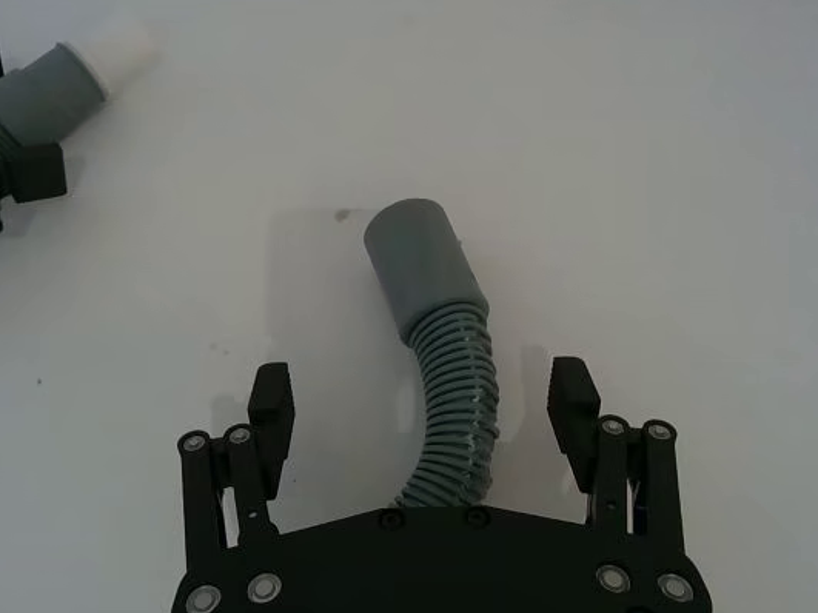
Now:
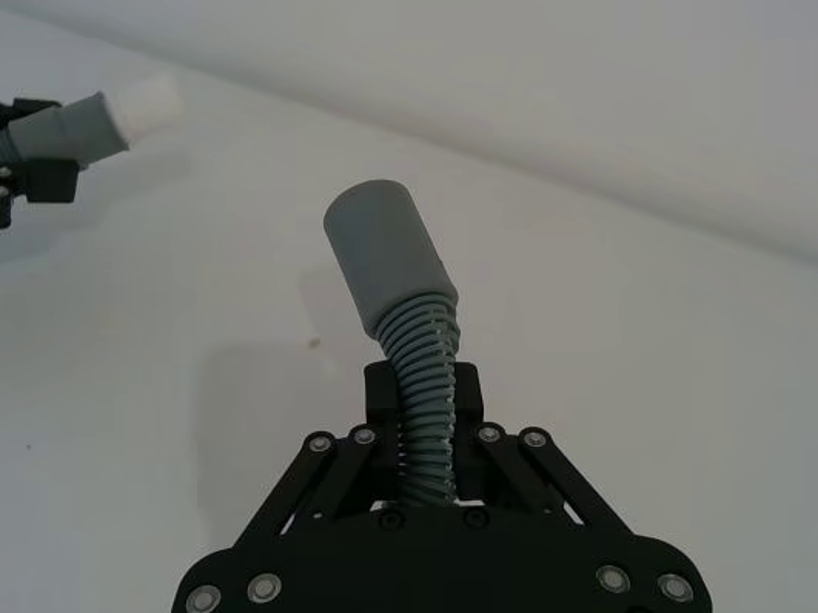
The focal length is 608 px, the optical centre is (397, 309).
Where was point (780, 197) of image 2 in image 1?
out of view
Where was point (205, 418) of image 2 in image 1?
[221, 321]
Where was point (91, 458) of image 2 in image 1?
[101, 386]
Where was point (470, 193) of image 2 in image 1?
out of view
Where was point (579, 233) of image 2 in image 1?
[647, 19]
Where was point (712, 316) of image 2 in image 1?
out of view
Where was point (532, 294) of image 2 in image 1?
[594, 109]
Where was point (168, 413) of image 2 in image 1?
[178, 322]
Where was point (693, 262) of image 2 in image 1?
[803, 31]
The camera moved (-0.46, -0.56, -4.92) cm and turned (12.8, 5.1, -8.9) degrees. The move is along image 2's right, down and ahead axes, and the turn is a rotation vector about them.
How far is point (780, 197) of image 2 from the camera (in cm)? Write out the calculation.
Match in image 1: out of view, so can't triangulate
Estimated depth ≈ 36.4 cm
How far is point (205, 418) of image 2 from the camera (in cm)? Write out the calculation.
Match in image 1: (221, 321)
Lens distortion: small
With the camera's turn undone = (221, 321) rotated by (-12.8, -5.1, 8.9) degrees = (145, 428)
Disparity in x = 145 − 205 = -60 px
Pixels from centre = 145 − 397 = -252 px
Depth = (focal length × move right − pixels from centre × move ahead) ÷ disparity = (608 × (-0.46) − (-252) × (-4.92)) ÷ (-60) = (-279.68 − 1239.84) ÷ (-60) = -1519.52 ÷ (-60) = 25.3 cm
